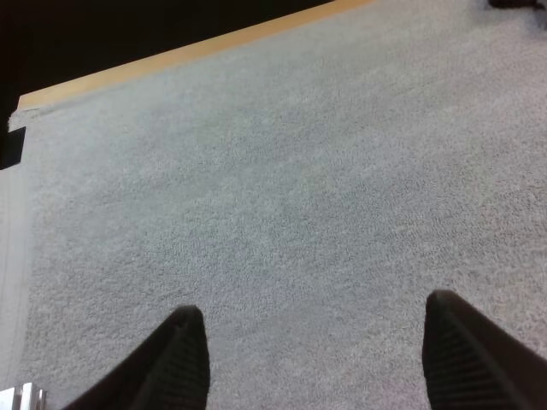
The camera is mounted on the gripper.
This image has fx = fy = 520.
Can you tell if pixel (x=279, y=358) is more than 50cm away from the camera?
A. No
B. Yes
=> A
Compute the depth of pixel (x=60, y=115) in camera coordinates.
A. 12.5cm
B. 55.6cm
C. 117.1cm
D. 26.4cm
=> B
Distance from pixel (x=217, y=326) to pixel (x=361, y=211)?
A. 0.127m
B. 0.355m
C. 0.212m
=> A
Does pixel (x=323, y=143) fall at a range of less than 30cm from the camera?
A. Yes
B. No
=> B
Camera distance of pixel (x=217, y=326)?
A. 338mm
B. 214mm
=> A
